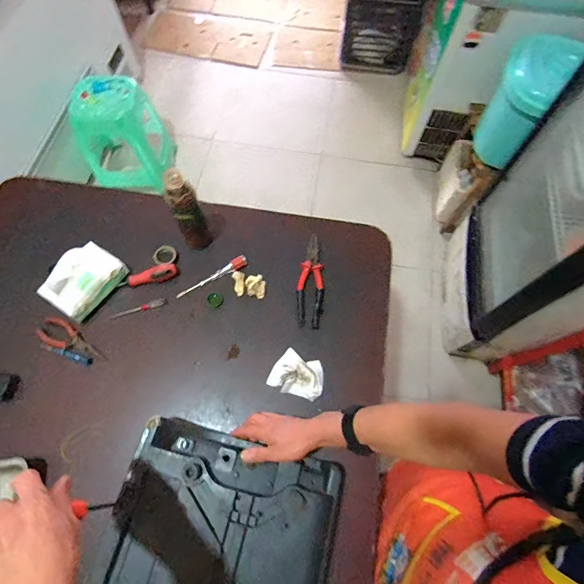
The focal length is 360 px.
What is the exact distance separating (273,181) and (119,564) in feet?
5.18

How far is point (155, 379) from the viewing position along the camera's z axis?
2.335 feet

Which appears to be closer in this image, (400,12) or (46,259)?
(46,259)

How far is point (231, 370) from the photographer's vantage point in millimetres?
718

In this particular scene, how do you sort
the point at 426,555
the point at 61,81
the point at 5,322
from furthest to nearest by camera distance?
the point at 61,81 → the point at 5,322 → the point at 426,555

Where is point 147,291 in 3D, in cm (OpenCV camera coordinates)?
(-31.1, -0.1, 77.0)

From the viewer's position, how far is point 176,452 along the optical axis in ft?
1.93

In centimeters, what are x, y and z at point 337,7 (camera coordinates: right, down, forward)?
(27.8, -173.2, 218.4)

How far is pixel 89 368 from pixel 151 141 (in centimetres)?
130.5

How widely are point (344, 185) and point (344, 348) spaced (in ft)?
4.18

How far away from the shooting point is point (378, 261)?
815 millimetres

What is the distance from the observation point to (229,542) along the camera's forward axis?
54.5cm

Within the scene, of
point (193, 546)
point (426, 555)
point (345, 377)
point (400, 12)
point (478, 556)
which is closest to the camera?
point (478, 556)

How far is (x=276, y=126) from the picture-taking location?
6.328ft

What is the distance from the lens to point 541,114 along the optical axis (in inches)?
43.44

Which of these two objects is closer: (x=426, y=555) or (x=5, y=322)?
(x=426, y=555)

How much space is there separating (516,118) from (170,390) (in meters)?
1.32

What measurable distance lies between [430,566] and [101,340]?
2.220 feet

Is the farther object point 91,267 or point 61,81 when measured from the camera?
point 61,81

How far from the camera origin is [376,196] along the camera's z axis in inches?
72.33

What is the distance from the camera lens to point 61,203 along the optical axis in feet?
2.96

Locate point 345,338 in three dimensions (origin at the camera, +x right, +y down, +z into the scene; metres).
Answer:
(0.110, 0.095, 0.737)

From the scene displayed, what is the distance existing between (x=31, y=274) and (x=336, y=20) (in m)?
2.33
